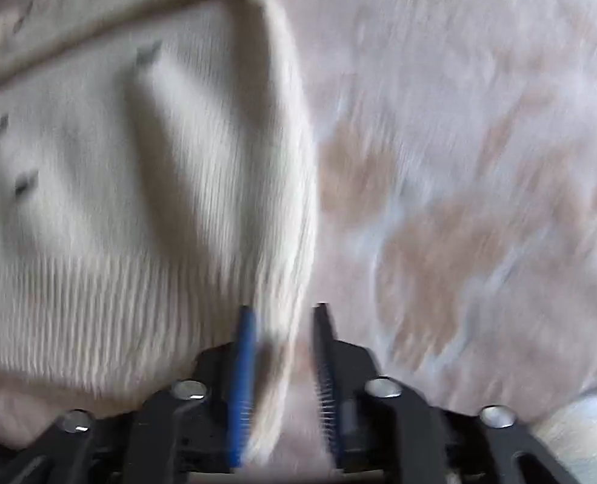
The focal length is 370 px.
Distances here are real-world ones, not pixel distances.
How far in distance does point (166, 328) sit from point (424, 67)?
0.212m

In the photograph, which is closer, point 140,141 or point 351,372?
point 351,372

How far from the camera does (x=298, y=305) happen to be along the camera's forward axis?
0.503ft

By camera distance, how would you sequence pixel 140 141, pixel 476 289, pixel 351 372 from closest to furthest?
pixel 351 372, pixel 476 289, pixel 140 141

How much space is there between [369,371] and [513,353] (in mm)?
92

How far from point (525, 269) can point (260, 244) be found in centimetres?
12.3

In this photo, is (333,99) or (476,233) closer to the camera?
(476,233)

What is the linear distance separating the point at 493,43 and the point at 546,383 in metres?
0.221

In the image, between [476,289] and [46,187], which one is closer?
[476,289]

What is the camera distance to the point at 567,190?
163 millimetres

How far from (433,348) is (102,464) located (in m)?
0.130

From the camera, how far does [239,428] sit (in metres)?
0.071

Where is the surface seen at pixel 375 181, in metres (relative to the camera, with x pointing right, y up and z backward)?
(0.039, 0.030, -0.185)

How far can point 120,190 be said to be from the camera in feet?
0.649

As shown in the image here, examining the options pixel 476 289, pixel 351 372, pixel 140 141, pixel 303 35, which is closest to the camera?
pixel 351 372

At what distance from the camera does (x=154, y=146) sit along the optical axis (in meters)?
0.201

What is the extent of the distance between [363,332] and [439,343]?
3.3 cm

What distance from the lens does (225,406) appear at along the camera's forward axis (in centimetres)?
7.6

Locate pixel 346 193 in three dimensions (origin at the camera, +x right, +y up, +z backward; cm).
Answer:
(2.4, 2.4, -18.5)

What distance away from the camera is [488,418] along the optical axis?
6.7 cm

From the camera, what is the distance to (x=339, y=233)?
0.177m

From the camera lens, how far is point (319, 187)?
189mm

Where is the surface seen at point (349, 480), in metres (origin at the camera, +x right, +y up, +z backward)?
(0.022, -0.096, -0.129)
